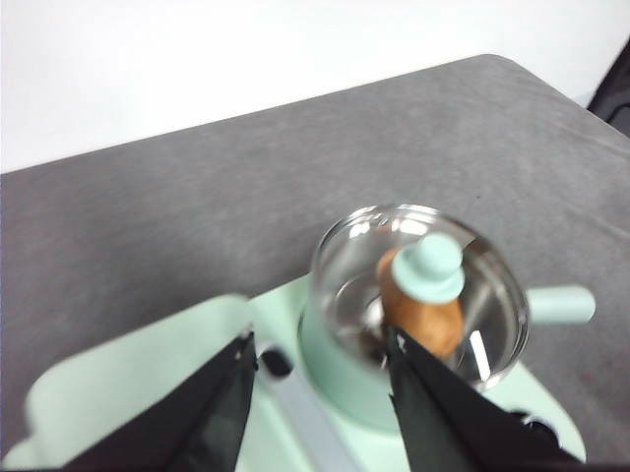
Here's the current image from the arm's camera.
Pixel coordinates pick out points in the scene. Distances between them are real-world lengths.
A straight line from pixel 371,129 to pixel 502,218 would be 23 centimetres long.
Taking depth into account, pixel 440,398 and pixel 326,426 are 20 centimetres apart.
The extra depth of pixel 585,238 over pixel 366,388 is 31 centimetres.
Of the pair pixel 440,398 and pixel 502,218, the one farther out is pixel 502,218.
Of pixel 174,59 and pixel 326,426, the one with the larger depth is pixel 174,59.
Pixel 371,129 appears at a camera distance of 68 centimetres.
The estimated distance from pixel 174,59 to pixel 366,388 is 45 centimetres.
